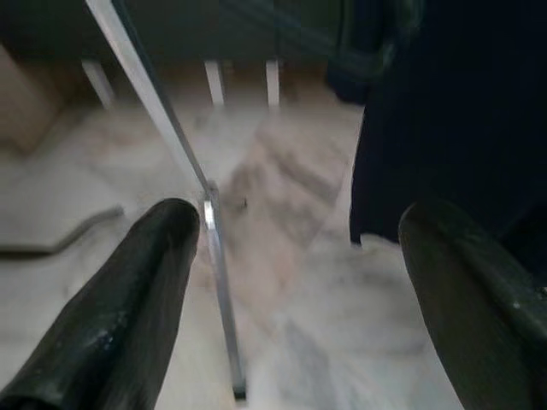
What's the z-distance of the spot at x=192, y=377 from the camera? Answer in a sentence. Its depth is about 659 mm.
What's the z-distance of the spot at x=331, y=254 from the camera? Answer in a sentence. Its depth is about 818 mm.
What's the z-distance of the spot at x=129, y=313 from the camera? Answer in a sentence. Its depth is about 73 mm.
